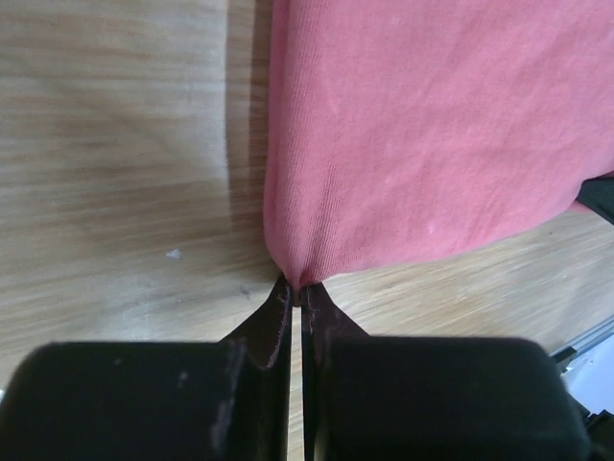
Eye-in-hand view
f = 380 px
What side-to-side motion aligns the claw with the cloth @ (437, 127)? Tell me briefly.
Estimate: 5.4 centimetres right.
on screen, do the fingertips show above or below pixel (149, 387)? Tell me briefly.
In the image, the fingertips are above pixel (149, 387).
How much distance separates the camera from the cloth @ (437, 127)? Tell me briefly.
14.6 centimetres or so.
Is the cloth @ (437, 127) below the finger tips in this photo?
No.
